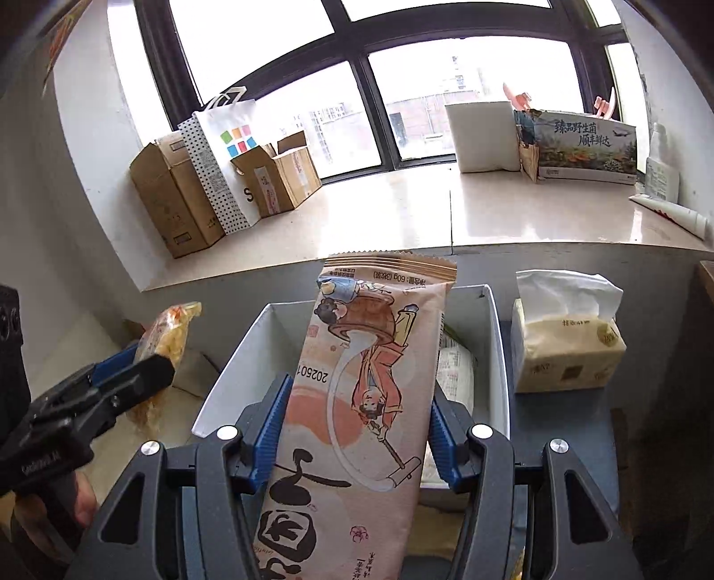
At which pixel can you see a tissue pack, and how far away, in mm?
(567,339), 223 mm

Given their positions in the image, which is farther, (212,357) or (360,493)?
(212,357)

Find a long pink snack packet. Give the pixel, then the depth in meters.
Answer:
(362, 384), 0.099 meters

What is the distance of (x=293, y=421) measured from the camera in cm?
9.3

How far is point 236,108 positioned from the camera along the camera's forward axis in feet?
2.123

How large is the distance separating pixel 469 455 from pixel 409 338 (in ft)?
0.169

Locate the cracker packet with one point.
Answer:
(165, 335)

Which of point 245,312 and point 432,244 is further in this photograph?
point 245,312

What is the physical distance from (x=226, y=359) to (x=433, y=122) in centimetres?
97.1

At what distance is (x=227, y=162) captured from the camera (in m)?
0.647

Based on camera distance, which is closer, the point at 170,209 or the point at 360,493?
the point at 360,493

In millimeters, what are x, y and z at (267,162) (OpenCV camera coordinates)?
(-228, -395, 643)

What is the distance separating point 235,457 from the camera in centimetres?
7.1

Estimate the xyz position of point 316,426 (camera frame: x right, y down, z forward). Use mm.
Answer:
(-13, 42, 92)

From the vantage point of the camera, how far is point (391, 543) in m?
0.066

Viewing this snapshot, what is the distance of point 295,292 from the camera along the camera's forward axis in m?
0.479

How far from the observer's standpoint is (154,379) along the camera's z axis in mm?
112

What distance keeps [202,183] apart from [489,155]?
785mm

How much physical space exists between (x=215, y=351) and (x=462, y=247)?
2.414 ft

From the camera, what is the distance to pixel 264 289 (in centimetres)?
49.7
